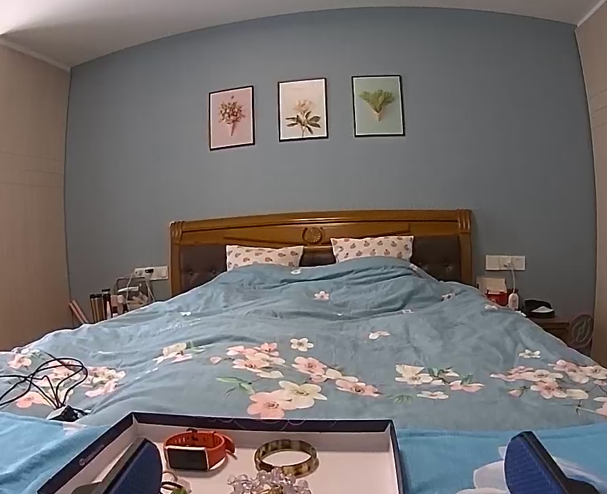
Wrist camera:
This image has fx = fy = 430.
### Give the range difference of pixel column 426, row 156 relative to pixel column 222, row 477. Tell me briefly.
by 6.7 feet

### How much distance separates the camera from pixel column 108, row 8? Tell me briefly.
6.9 feet, roughly.

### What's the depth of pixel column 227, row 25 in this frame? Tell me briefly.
Roughly 8.4 feet.

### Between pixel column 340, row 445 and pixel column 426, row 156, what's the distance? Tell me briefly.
Straight line: 7.3 feet.

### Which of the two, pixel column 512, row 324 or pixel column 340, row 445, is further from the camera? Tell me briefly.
Pixel column 512, row 324, by depth.

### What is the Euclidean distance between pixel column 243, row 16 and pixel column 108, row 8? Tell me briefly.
The distance is about 2.9 feet.

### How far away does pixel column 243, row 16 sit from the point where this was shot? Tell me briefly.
It's about 8.2 feet away.

